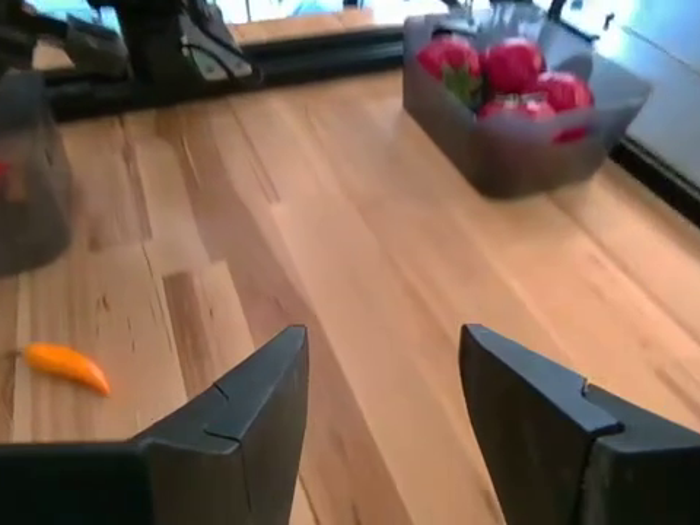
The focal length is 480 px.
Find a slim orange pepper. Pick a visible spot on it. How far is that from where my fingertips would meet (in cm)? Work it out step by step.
Where the fingertips would meet: pixel (395, 344), depth ~ 10.9 cm
Slim orange pepper: pixel (56, 359), depth ~ 26.2 cm
Forward = object depth - fingertip depth = 26.2 - 10.9 = 15.3 cm
Right of the fingertips ~ -17.4 cm
Down from the fingertips ~ 3.5 cm
Straight-line distance = sqrt(forward**2 + right**2 + down**2) = sqrt(15.3**2 + (-17.4)**2 + 3.5**2) = 23.4 cm
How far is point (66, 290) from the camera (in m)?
0.307
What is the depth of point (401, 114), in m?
0.476
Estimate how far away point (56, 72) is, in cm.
45.5
